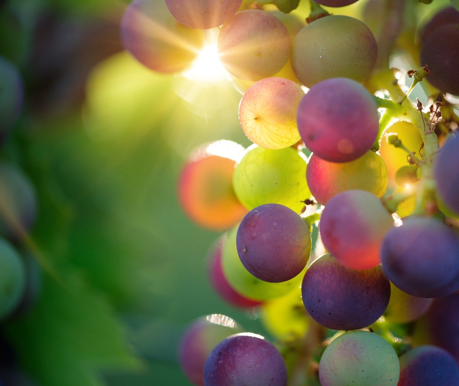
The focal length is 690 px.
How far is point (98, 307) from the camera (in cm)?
18.4
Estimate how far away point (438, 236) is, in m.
0.103
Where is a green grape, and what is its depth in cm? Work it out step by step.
Location: (247, 278)
Edge pixels: (222, 255), (282, 295)
Size in pixels = √((282 - 222)² + (295 - 255)²) = 72 px
Physical size ≈ 1.4 cm
Depth = focal length · physical size / size in pixels = 690 · 1.4 / 72 = 13.4 cm
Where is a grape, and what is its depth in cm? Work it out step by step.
Location: (343, 294)
Edge pixels: (302, 286), (387, 303)
Size in pixels = √((387 - 302)² + (303 - 286)²) = 87 px
Physical size ≈ 1.4 cm
Depth = focal length · physical size / size in pixels = 690 · 1.4 / 87 = 11.1 cm
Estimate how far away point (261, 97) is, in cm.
11.5
